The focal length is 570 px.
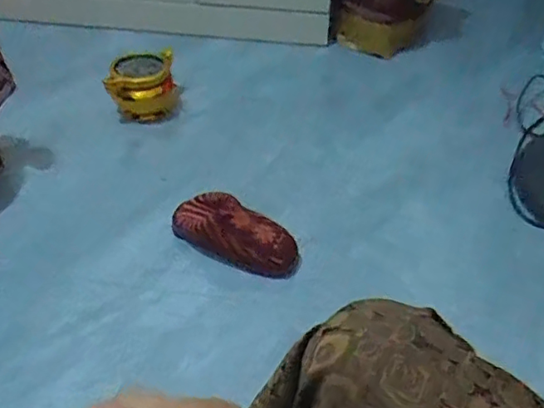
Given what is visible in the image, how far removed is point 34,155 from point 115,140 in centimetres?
18.7

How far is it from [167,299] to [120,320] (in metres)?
0.082

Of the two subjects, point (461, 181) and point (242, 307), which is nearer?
point (242, 307)

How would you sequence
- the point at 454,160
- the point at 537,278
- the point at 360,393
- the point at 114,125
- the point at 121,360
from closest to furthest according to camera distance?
1. the point at 360,393
2. the point at 121,360
3. the point at 537,278
4. the point at 454,160
5. the point at 114,125

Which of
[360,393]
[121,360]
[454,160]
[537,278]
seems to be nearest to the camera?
[360,393]

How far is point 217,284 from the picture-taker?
98.2 centimetres

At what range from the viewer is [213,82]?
4.957 ft

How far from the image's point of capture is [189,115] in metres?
1.447

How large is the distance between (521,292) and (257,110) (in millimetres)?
791

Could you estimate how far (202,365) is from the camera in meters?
0.901

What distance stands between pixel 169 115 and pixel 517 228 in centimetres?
84.5

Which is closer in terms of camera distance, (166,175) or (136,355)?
(136,355)

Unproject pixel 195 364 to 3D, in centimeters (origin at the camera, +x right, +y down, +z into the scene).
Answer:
(-12.1, 25.3, 90.1)

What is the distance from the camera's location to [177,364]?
0.900m

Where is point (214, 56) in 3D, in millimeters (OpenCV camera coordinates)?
(-156, -402, 1553)

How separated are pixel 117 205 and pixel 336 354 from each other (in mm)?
927

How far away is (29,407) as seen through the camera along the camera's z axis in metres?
0.834

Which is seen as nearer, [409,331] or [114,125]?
[409,331]

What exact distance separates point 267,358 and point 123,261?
1.073ft

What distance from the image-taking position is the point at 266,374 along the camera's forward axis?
2.930 ft

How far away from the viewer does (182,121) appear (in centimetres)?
144.1

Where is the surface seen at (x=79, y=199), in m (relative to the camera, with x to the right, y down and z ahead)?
(-0.410, -0.011, 1.212)

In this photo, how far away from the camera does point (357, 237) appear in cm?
109.0
